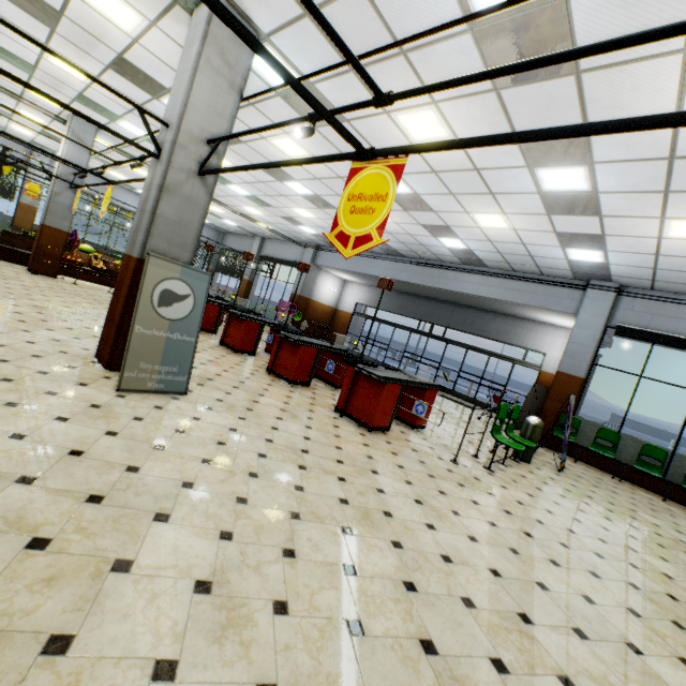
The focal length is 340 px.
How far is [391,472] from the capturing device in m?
4.34

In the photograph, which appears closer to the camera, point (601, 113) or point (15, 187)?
point (601, 113)

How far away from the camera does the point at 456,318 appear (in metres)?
15.7

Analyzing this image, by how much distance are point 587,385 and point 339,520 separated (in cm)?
1456

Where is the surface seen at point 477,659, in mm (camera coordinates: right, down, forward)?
(780, 1837, 1989)

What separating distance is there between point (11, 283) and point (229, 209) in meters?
8.96

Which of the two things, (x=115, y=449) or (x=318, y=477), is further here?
(x=318, y=477)

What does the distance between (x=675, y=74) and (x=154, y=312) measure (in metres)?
6.17

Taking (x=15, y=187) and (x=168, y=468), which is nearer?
(x=168, y=468)

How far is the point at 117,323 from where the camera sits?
459 cm

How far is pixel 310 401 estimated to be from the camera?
21.1 ft

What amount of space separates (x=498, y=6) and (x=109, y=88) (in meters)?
4.21

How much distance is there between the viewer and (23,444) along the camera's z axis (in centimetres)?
255

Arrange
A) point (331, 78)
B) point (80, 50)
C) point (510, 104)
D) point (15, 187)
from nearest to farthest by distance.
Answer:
point (510, 104) < point (331, 78) < point (80, 50) < point (15, 187)

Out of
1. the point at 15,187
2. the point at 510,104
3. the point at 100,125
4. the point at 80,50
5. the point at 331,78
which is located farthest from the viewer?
the point at 15,187

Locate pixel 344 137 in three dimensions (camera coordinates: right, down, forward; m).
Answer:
(0.01, -1.50, 2.51)

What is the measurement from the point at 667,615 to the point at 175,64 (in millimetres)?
9975

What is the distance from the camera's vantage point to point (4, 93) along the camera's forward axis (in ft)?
34.8

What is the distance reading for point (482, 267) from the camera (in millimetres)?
12219

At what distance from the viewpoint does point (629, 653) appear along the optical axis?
2.47 meters

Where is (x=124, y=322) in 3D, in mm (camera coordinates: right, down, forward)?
(-2899, -278, 4559)

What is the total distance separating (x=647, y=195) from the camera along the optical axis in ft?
17.7

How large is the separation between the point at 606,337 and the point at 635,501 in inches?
272
